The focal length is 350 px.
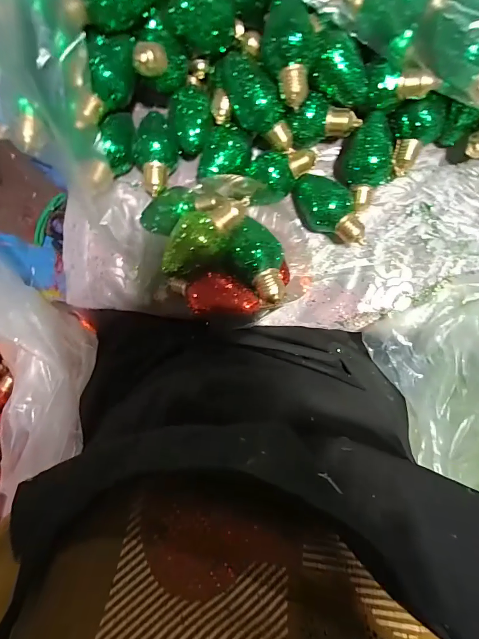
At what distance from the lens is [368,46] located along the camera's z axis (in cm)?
35.2

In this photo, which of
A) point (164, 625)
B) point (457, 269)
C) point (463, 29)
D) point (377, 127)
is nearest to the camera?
point (164, 625)

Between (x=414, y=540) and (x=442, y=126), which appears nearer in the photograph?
(x=414, y=540)

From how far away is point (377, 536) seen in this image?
147 millimetres

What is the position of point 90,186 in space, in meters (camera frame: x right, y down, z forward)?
(-0.168, -0.150, 0.395)

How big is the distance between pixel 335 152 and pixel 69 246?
33.8 centimetres

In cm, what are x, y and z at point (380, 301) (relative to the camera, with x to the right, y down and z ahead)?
(16.9, -2.2, 41.2)

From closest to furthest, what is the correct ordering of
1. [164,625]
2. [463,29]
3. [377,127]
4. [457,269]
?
[164,625] → [463,29] → [377,127] → [457,269]

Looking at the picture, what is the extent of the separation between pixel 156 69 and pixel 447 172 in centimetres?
33.8

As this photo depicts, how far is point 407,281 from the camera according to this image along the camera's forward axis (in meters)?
0.41

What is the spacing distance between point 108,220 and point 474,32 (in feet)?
1.21

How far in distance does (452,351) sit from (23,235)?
513 mm

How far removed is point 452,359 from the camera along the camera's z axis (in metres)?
0.36

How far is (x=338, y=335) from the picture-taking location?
16.80 inches

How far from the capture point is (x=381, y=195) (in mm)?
411

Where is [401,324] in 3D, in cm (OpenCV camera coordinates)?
(18.6, 0.5, 39.7)

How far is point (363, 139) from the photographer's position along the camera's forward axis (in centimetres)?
37.5

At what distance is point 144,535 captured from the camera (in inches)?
5.80

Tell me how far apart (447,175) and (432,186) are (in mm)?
22

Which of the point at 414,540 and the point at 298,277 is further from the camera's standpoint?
the point at 298,277

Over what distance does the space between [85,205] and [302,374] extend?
314mm

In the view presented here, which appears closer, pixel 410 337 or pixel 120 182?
pixel 410 337

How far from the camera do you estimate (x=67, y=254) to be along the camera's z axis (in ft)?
1.39
